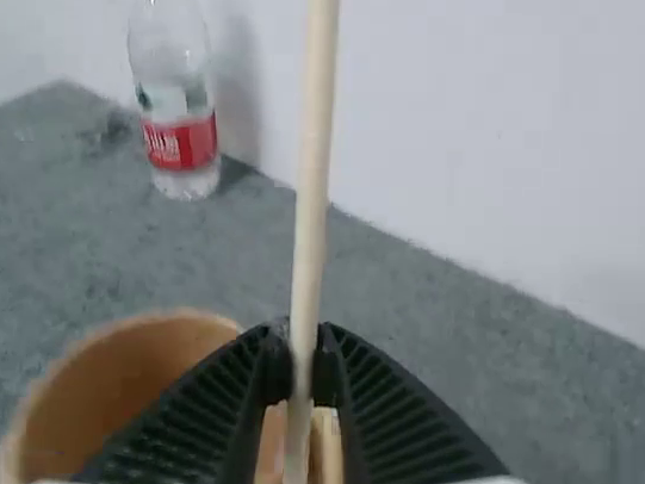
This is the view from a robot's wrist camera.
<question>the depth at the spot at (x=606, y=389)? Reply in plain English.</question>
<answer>About 0.369m from the camera.</answer>
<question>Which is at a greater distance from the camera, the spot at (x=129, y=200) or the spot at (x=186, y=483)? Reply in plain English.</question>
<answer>The spot at (x=129, y=200) is more distant.</answer>
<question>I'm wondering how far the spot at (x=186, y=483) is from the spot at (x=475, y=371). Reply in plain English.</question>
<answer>approx 0.322m</answer>
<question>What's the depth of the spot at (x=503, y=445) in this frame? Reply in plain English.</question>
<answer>The depth is 0.340m.</answer>
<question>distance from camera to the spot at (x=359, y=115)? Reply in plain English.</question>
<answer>That's 0.428m.</answer>
